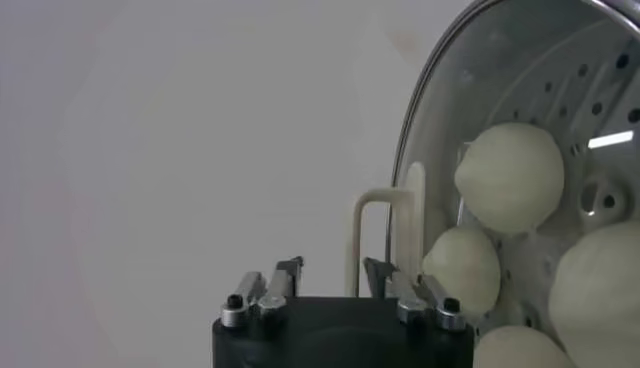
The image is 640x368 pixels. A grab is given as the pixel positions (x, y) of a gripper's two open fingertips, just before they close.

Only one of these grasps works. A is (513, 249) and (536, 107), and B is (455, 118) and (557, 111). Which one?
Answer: A

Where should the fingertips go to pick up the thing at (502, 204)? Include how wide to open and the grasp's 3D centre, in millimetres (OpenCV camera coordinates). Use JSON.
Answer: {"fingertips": [[507, 242], [535, 113]], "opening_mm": 78, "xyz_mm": [118, -3, 194]}

